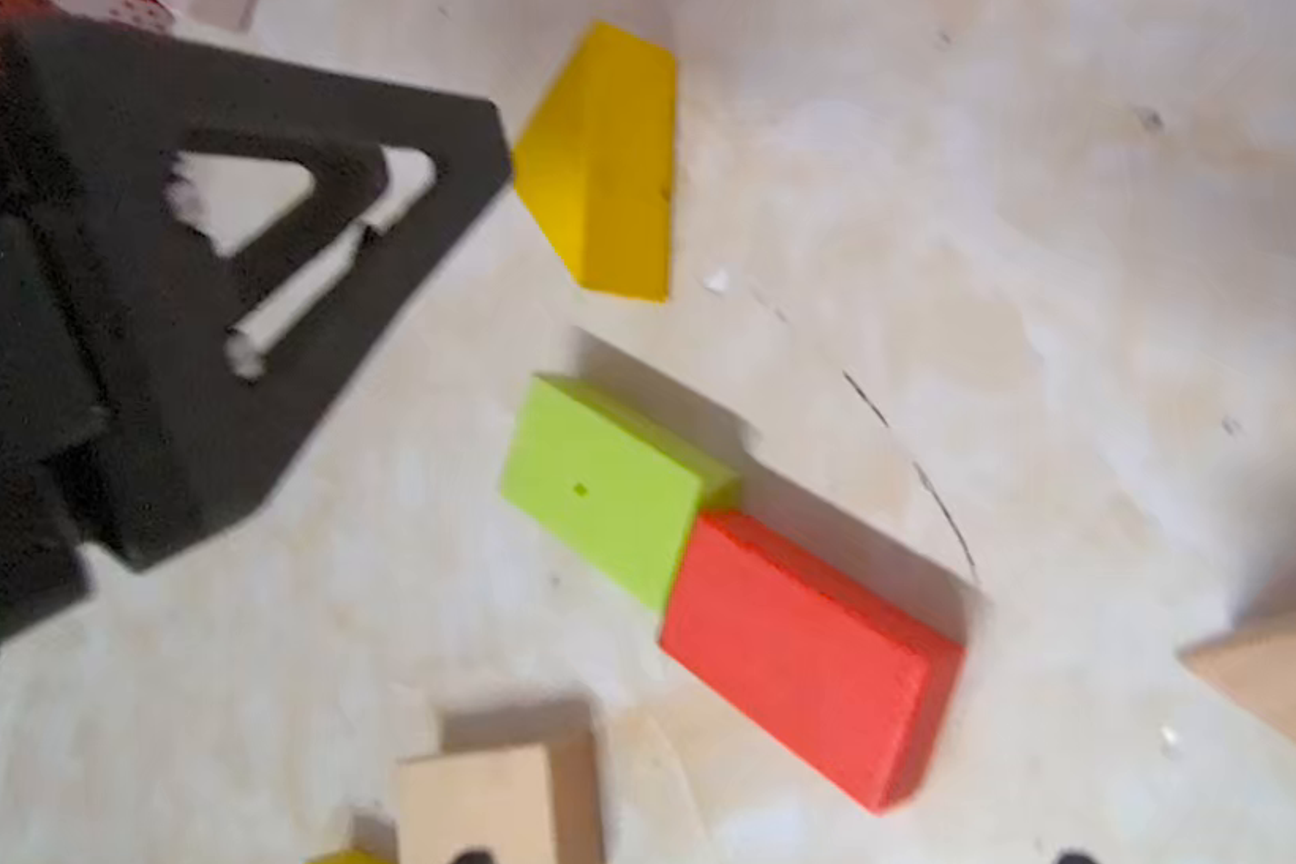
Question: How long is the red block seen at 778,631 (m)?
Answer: Approx. 0.058 metres.

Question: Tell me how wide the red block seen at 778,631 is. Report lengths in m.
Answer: Approx. 0.032 metres.

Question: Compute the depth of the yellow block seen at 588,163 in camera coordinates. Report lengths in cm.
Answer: Approx. 23.4 centimetres.

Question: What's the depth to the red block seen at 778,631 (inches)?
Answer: Approx. 8.0 inches.

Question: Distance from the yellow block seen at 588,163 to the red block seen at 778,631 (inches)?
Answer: Approx. 4.0 inches.

